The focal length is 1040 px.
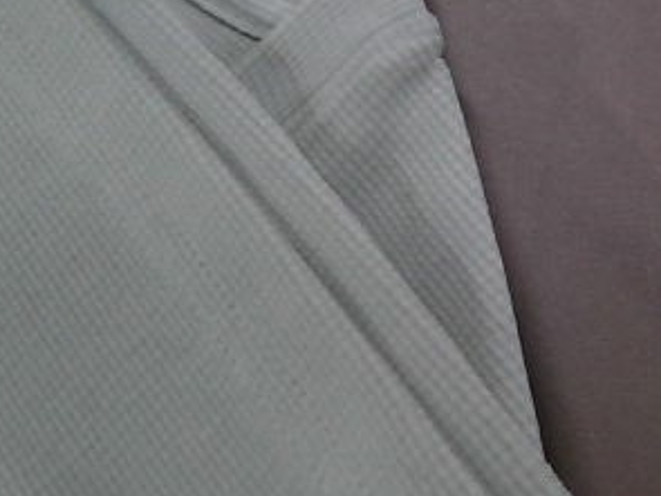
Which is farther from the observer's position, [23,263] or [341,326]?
[23,263]

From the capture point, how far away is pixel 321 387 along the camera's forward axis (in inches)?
7.67

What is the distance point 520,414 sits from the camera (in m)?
0.196

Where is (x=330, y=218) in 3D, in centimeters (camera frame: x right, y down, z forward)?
(0.0, -0.6, 21.1)

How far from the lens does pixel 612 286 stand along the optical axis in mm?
198

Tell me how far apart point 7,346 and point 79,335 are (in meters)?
0.016

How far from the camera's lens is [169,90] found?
22.7cm

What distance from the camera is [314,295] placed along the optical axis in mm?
203

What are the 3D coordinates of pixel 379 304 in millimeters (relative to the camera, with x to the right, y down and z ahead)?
(10, 11, 201)

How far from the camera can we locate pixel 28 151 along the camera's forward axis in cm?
23.1

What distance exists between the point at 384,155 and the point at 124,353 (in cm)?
6.5

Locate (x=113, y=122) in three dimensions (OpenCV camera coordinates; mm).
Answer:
(-45, -26, 226)

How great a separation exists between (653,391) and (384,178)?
0.068m

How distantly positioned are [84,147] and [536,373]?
0.106 m

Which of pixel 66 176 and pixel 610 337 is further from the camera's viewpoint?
pixel 66 176

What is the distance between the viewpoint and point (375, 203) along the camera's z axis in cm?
21.1

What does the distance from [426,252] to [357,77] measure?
0.128 feet

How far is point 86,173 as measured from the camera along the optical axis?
0.226 meters

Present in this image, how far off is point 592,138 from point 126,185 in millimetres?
96

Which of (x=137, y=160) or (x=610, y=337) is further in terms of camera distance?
(x=137, y=160)

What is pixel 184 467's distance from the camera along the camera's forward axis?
202 mm
